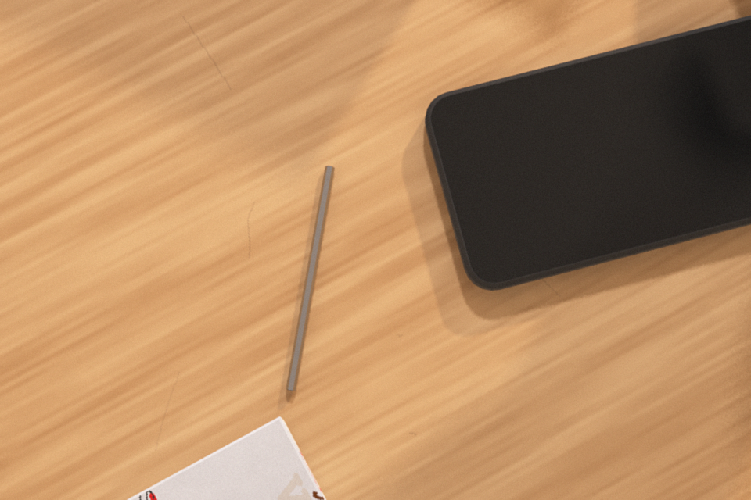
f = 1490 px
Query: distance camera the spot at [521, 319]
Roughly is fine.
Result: About 541 millimetres
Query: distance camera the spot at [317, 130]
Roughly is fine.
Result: About 553 millimetres
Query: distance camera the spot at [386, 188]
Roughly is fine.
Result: About 549 millimetres
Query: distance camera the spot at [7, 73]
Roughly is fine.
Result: About 556 millimetres
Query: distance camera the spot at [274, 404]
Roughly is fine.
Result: About 536 millimetres
